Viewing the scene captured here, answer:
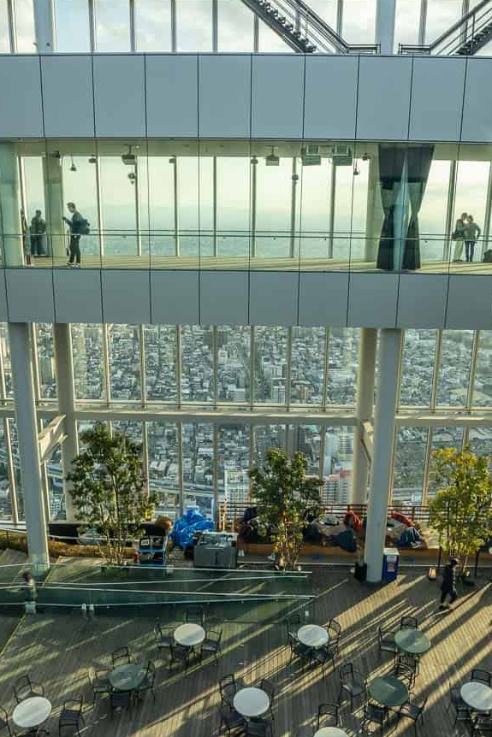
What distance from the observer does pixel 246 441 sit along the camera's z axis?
1960cm

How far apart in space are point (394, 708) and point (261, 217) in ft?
34.7

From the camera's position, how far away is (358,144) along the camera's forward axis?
13036 mm

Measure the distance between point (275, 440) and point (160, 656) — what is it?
8.28 meters

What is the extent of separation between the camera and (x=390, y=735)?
10820mm

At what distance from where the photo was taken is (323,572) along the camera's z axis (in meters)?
16.2

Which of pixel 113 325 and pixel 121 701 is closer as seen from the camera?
pixel 121 701

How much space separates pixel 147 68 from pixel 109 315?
5.34 meters

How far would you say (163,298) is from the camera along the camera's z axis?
545 inches

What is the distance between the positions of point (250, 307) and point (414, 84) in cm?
581

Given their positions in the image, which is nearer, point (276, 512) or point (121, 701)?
point (121, 701)

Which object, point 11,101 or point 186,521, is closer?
point 11,101

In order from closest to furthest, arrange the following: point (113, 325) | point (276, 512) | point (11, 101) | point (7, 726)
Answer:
point (7, 726)
point (11, 101)
point (276, 512)
point (113, 325)

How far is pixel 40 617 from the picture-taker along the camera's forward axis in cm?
1395

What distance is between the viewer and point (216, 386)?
1937cm

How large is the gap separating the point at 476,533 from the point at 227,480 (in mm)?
8351

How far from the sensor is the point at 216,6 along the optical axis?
16430 mm

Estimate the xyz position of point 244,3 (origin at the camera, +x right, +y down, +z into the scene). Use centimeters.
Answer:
(-4, -960, 1579)

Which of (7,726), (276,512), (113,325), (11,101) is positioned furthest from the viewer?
(113,325)

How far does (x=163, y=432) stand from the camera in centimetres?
1972

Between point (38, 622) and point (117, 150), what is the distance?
10837mm

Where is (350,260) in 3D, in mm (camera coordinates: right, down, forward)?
(2389, -2470, 13725)

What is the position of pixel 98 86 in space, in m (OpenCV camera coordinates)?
(-3.09, -5.93, 12.68)
